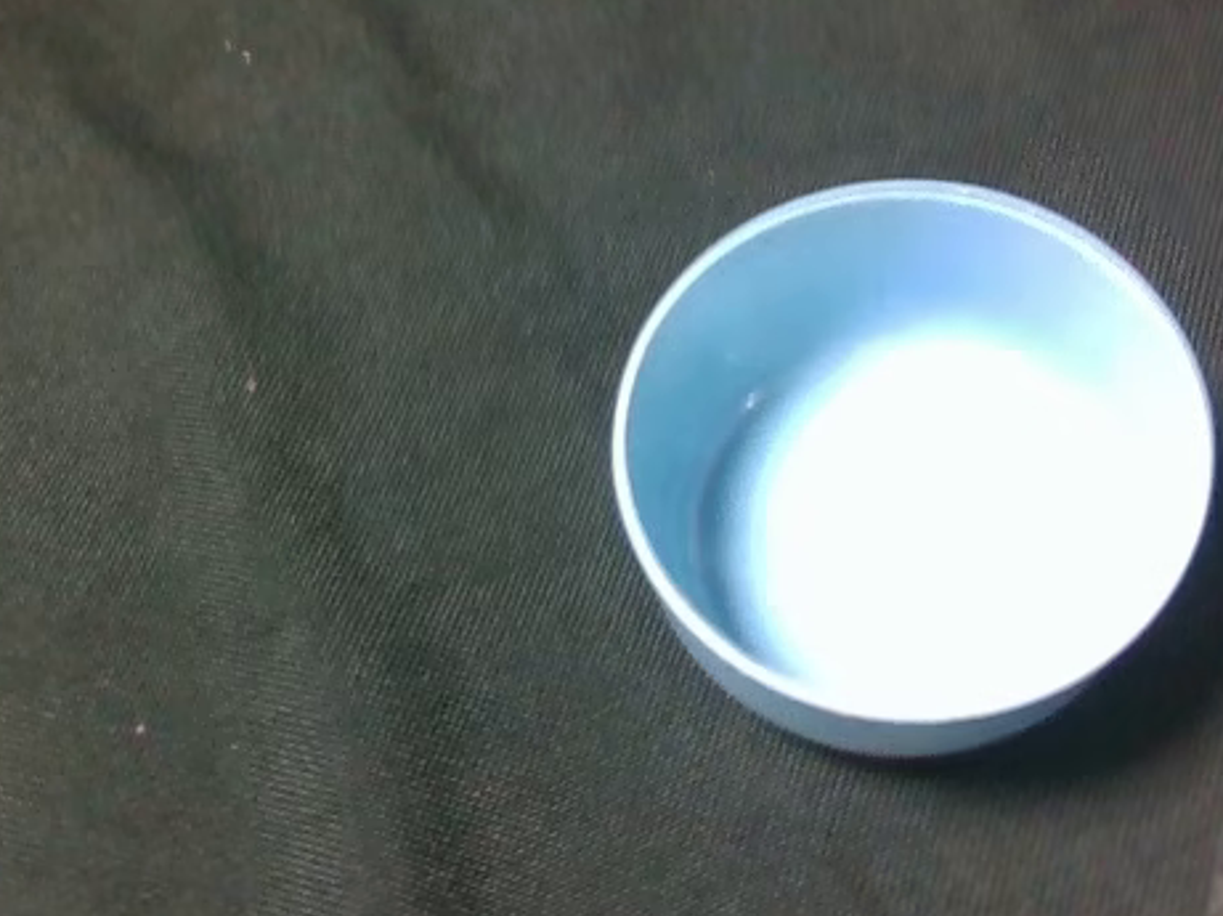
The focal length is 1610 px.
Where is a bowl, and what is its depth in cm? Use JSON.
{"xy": [916, 465], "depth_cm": 36.7}
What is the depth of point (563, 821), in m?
0.354
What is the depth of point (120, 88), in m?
0.456
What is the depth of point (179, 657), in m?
0.384
